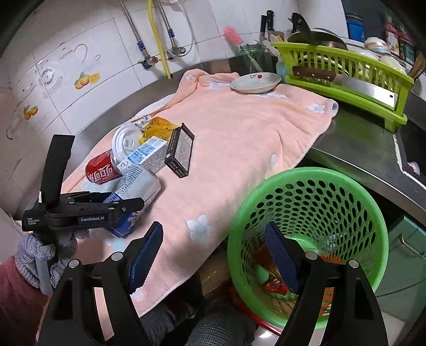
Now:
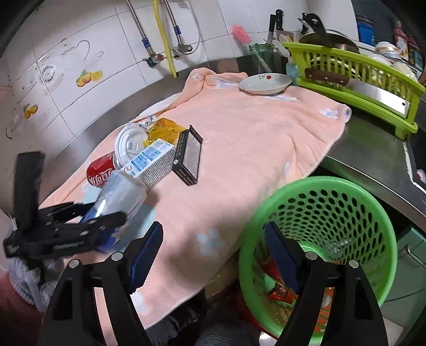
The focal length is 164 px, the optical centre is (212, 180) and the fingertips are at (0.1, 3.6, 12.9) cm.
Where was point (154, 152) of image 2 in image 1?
[149, 148]
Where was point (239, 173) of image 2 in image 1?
[228, 166]
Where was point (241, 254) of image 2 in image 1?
[231, 242]
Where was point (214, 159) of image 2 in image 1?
[205, 153]
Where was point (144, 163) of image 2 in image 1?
[140, 158]
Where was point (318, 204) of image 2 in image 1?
[306, 195]
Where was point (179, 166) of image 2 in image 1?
[171, 159]
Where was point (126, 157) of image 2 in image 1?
[123, 153]
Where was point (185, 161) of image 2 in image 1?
[176, 155]
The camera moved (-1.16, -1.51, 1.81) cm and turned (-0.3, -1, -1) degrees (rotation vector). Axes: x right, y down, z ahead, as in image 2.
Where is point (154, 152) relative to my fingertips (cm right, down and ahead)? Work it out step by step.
Match in image 1: (149, 148)
Lens distortion: small
Corrected for the turn = (149, 148) rotated by (0.3, 1, 1) degrees = (153, 146)
Parallax in y = 146 - 152 = -6 px, too small to triangulate
Depth: about 28.5 cm
Right of the camera: about -10.6 cm
Down from the camera: about -5.2 cm
Offset = (right, down, depth) - fingertips = (-10.6, -5.2, 28.5) - (0.1, 3.6, 12.9) = (-10.7, -8.8, 15.6) cm
Between the fingers? no
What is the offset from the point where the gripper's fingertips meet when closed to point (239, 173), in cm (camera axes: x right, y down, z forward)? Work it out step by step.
Match in image 1: (228, 166)
Lens distortion: small
Corrected for the turn = (228, 166) rotated by (0.3, 1, 1) degrees = (231, 165)
Parallax in x = 231 - 239 = -8 px, too small to triangulate
Depth: about 25.2 cm
Right of the camera: about 4.3 cm
Down from the camera: about -1.1 cm
Offset = (right, down, depth) - fingertips = (4.3, -1.1, 25.2) - (0.1, 3.6, 12.9) = (4.2, -4.7, 12.3) cm
Between the fingers? no
